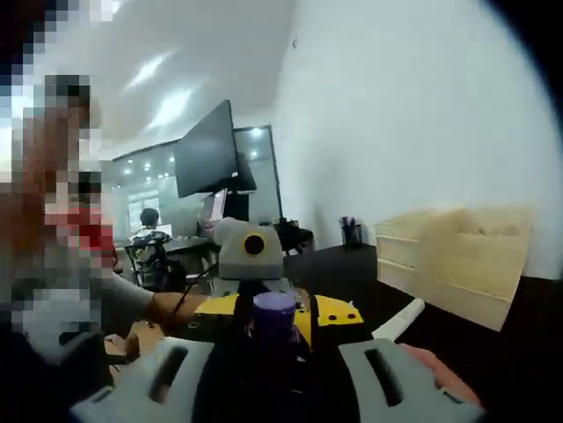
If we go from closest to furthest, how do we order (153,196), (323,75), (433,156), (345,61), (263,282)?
(263,282) < (433,156) < (345,61) < (323,75) < (153,196)

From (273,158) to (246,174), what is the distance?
1396 mm

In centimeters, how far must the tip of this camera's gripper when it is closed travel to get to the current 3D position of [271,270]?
8.2

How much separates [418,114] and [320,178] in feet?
2.819

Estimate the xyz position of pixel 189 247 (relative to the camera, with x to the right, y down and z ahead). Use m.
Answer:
(-0.357, 0.145, 0.669)

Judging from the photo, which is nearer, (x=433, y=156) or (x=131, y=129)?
(x=433, y=156)

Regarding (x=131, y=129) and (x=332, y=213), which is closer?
(x=332, y=213)

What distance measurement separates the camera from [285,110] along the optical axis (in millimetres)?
1782

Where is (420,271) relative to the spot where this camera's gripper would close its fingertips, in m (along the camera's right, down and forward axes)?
(0.247, 0.056, 0.127)

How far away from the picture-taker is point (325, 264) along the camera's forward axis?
61.3cm

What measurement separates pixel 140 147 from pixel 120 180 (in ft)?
2.237

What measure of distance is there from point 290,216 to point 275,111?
55.72 inches

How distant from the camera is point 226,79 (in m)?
1.621

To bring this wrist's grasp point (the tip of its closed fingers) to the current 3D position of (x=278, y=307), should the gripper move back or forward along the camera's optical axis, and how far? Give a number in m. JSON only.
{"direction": "back", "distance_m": 0.032}

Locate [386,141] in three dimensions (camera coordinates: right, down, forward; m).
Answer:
(0.380, -0.246, 0.550)

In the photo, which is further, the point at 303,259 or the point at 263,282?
the point at 303,259

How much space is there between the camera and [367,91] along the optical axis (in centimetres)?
56.8

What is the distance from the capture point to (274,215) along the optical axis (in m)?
2.812

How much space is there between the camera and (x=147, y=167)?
2.430 meters

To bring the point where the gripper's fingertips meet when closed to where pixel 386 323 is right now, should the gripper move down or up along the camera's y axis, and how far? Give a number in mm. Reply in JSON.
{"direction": "down", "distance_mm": 116}

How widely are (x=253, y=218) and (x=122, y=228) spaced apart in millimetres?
2362

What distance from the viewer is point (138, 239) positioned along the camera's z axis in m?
1.485

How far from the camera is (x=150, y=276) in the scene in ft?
4.660

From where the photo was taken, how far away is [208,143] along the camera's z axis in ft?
2.655

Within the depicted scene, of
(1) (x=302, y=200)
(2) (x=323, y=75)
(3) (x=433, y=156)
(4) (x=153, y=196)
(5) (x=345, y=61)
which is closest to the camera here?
(3) (x=433, y=156)

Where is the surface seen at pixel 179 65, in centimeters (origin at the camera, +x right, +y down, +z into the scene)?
(-96.9, -139.6, 118.1)

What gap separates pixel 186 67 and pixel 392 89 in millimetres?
1815
